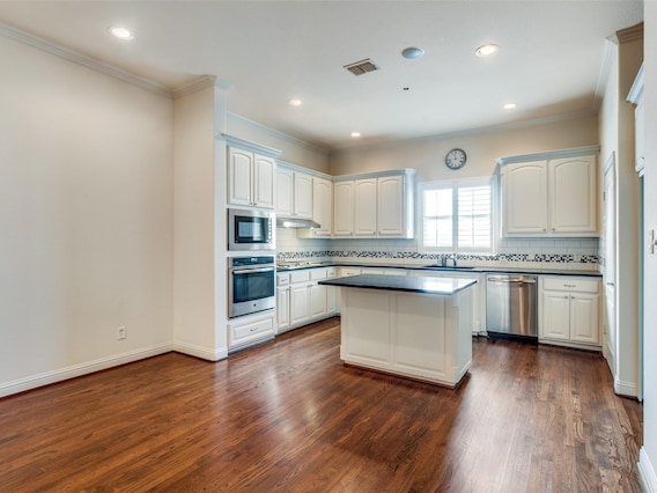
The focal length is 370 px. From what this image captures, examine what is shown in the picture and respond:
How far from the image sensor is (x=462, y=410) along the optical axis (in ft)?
9.03

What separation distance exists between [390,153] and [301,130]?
5.44ft

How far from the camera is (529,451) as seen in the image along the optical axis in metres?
2.19

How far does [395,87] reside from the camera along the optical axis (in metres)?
4.09

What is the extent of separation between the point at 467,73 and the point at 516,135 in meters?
2.04

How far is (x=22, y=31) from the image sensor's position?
315 cm

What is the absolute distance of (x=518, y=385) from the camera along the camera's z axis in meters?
3.21

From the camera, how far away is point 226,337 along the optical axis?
4181mm

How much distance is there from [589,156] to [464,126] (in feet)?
5.58

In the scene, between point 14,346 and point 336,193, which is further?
point 336,193

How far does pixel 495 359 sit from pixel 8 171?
4.93m

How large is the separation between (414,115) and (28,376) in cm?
506

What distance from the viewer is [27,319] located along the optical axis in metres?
3.23

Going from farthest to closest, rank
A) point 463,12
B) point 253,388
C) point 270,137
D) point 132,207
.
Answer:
point 270,137
point 132,207
point 253,388
point 463,12

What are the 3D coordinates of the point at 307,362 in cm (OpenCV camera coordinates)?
(-22, 124, 392)

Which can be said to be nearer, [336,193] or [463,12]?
[463,12]

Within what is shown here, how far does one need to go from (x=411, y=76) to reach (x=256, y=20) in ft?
5.58

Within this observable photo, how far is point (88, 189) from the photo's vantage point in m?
3.64

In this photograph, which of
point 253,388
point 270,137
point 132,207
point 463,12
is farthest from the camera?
point 270,137

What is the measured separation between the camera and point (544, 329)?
14.7ft

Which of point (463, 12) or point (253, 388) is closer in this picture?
point (463, 12)

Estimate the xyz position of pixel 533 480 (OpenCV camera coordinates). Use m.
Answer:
(1.10, 1.25, 1.92)

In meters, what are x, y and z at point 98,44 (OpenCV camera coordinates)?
(-2.04, -1.80, 3.33)
